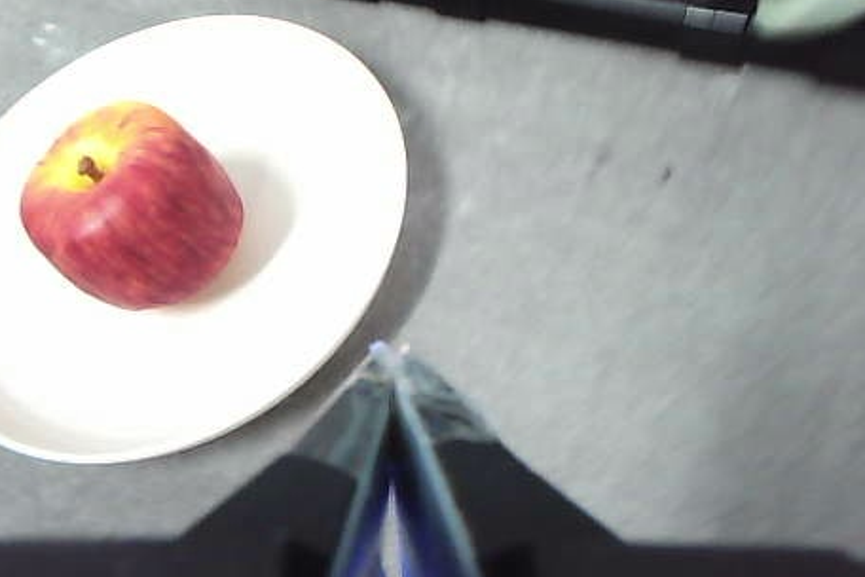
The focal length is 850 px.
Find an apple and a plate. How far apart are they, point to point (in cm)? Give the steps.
Apple: pixel (133, 211), depth ≈ 28.4 cm
Plate: pixel (61, 374), depth ≈ 31.9 cm
Difference across the image ≈ 7.1 cm
Depth difference = 31.9 - 28.4 = 3.5 cm
Distance = √(difference across the image² + depth difference²) = √(7.1² + 3.5²) = 7.9 cm
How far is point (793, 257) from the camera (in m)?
0.291
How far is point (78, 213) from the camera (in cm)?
28.6
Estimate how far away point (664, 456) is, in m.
0.265
